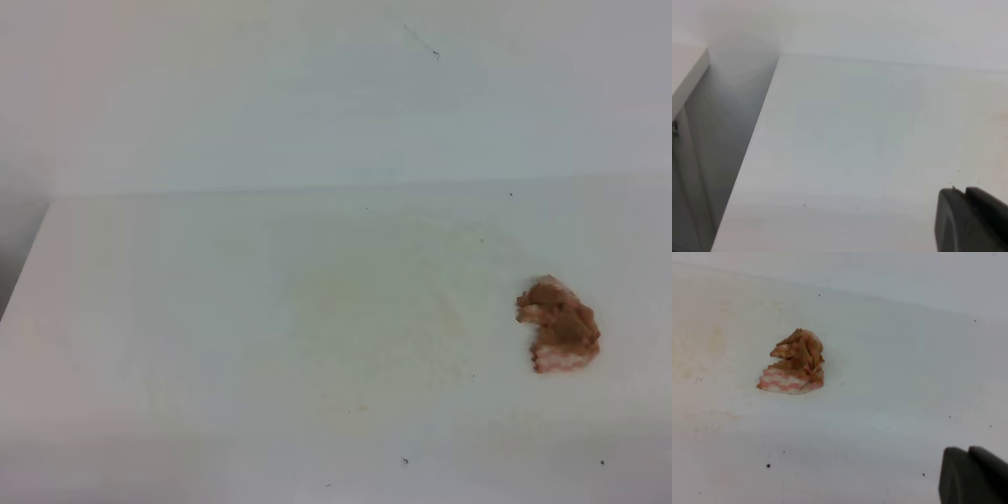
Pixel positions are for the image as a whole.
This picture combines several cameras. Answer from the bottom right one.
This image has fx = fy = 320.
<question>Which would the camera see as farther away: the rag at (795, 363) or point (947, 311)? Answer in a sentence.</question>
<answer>It would be point (947, 311).</answer>
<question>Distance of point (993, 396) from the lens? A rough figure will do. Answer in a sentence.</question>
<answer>Its depth is about 0.46m.</answer>
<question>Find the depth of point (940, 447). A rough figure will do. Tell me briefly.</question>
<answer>Approximately 0.37m.</answer>
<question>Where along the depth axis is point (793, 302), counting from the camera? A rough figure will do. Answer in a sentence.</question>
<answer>That's 0.57m.</answer>
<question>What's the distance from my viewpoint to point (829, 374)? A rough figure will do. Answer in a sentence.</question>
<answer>It's roughly 0.43m from the lens.</answer>
